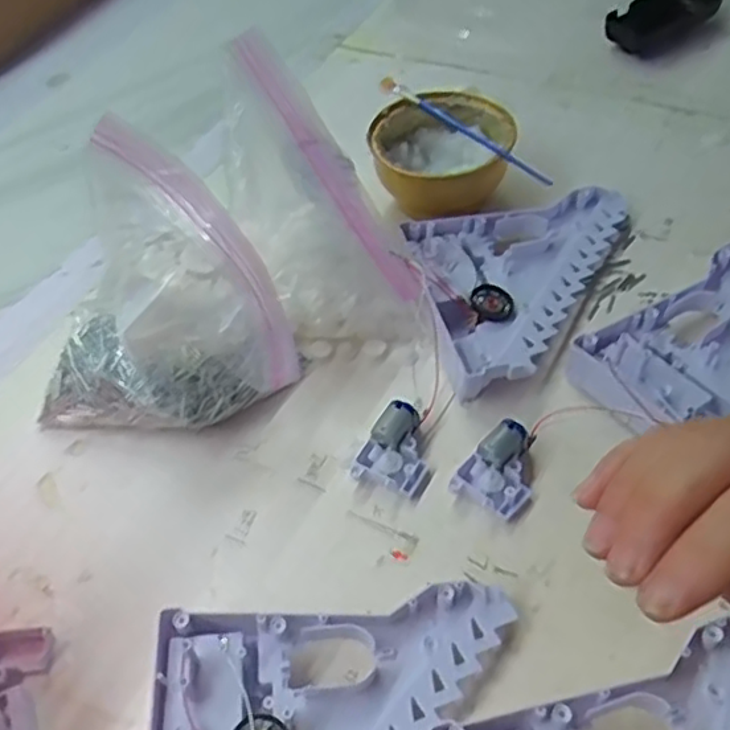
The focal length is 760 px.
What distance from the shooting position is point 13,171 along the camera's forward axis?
630mm

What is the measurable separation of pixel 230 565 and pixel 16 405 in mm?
185

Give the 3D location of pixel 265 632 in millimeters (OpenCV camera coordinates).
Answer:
(-46, 122, 344)

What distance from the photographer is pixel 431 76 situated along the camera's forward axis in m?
0.675

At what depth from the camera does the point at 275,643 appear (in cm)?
34.2

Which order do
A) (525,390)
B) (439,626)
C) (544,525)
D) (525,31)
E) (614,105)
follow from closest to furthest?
(439,626) → (544,525) → (525,390) → (614,105) → (525,31)

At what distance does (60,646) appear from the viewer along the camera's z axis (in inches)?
14.28

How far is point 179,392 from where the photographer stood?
418 mm

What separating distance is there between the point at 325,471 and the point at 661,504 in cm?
23.6

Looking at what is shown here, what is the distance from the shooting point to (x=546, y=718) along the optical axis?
30.8 cm

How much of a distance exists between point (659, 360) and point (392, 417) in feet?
0.495

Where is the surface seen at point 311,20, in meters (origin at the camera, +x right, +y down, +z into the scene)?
(-0.049, -0.316, 0.698)

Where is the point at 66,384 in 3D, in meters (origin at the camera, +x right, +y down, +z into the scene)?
(-0.170, 0.011, 0.431)

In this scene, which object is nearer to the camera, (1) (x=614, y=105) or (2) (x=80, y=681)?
(2) (x=80, y=681)

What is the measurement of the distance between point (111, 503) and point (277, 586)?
0.346ft

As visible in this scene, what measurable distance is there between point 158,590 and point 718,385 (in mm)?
311

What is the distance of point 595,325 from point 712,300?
6.7 centimetres

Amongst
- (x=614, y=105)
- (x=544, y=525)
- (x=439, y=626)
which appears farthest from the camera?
(x=614, y=105)

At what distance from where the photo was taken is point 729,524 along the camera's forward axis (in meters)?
0.193

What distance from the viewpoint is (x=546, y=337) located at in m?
0.444

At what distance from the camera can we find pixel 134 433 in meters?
0.438

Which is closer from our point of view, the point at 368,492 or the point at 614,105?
the point at 368,492

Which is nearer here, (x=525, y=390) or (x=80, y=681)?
(x=80, y=681)
